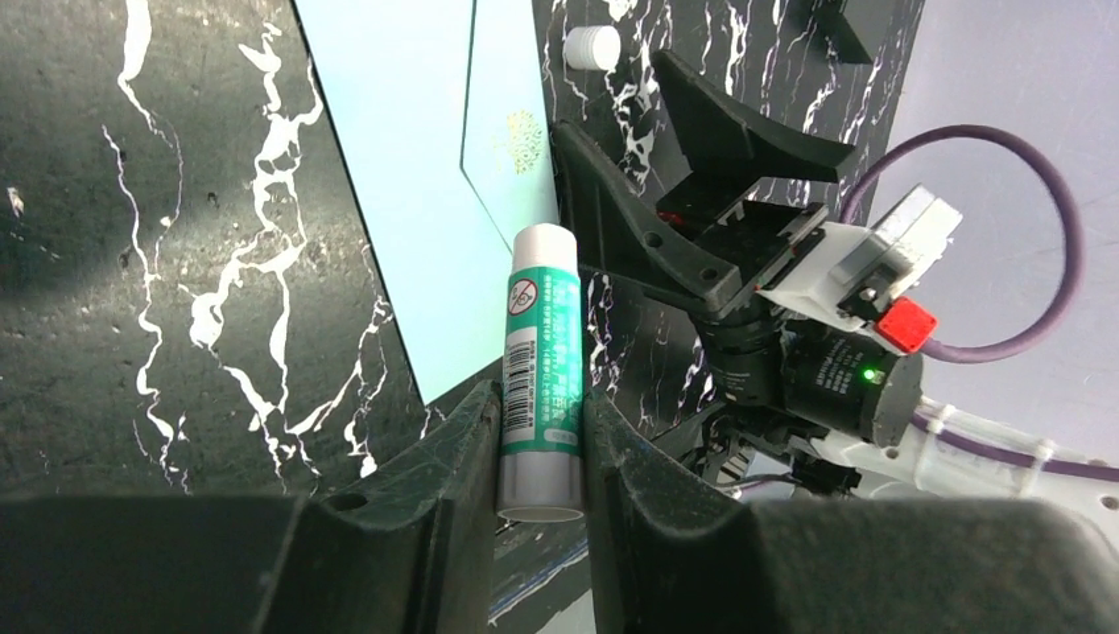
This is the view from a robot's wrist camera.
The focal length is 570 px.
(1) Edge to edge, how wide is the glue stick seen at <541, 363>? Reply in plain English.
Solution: Somewhere near 1.9 cm.
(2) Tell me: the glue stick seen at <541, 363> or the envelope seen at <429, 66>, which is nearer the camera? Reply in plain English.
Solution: The glue stick is nearer.
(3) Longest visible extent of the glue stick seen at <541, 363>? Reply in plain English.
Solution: It comes to about 7.4 cm.
